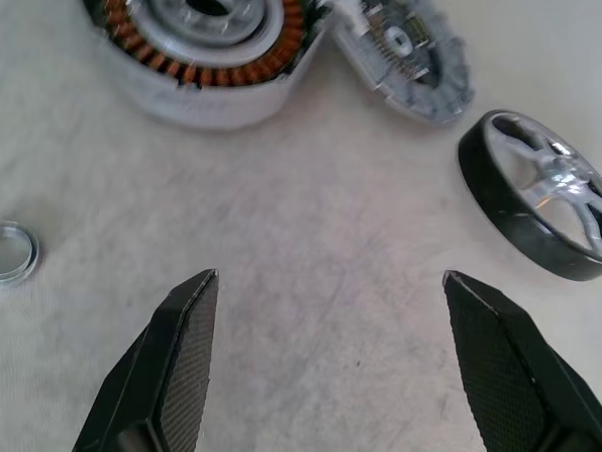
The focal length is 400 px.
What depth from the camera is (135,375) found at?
65 millimetres

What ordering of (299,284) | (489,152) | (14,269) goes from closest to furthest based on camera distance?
(14,269) → (299,284) → (489,152)

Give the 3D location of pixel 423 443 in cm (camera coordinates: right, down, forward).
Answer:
(4.3, 7.6, 13.9)

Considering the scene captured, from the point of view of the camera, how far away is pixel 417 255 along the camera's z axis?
0.168m

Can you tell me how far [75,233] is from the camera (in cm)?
12.4

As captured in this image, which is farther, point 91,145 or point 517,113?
point 517,113

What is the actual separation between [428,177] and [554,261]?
69 mm

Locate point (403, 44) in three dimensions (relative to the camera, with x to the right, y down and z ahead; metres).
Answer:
(0.049, -0.087, 0.192)

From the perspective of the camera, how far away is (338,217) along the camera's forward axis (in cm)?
16.3

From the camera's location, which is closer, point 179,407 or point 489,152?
point 179,407

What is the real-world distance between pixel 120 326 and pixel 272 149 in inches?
3.51

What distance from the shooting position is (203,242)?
0.460 ft

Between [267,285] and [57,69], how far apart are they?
112 millimetres

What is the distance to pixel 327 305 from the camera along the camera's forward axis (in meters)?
0.147

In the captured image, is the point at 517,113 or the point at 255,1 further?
the point at 517,113

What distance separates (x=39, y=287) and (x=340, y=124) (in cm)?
13.4

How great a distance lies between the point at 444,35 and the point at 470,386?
0.187 metres

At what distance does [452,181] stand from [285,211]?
0.289 feet

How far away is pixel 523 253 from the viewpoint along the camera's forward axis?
19.0 centimetres

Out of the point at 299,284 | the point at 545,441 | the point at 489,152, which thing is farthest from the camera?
the point at 489,152

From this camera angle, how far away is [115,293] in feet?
0.401

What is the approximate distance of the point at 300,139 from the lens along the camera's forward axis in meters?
0.172

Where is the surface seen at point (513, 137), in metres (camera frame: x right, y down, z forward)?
(0.108, -0.045, 0.204)
